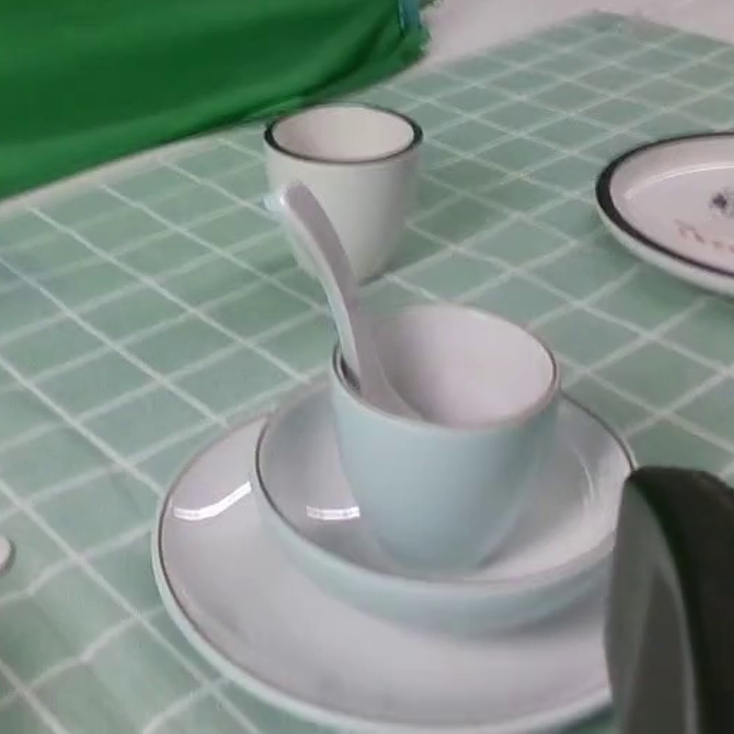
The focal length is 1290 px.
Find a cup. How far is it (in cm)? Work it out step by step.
Position in the image: (437, 464)
Endpoints: (338, 438), (553, 438)
Span in pixels = 553 − 338 = 215 px
True span ≈ 6.9 cm
Depth = focal length × true span ÷ span in pixels = 1290 × 6.9 ÷ 215 = 41.4 cm
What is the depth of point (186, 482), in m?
0.482
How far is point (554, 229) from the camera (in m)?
0.692
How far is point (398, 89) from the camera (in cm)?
88.9
